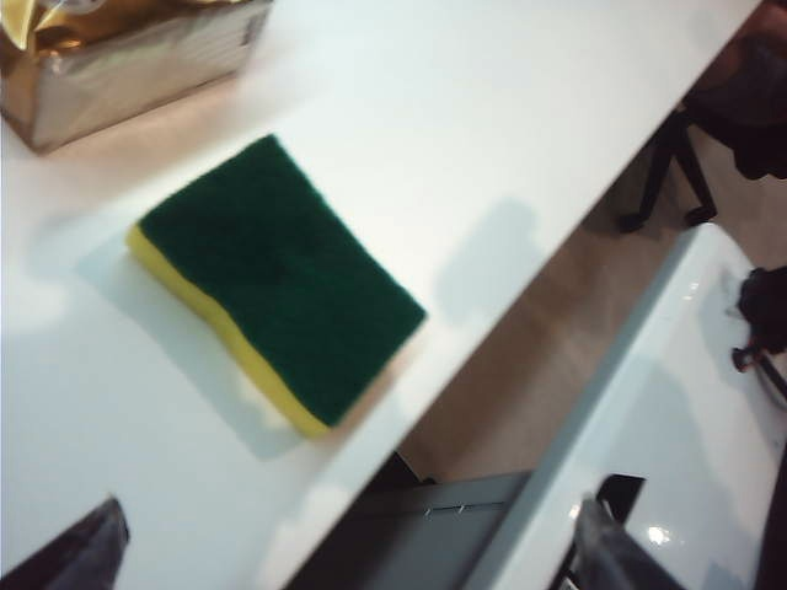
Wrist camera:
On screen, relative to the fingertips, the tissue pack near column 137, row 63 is higher.
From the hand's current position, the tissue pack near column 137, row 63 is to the left.
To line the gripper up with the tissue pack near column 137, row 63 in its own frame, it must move 56 mm up.
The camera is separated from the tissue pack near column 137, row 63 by 197 mm.
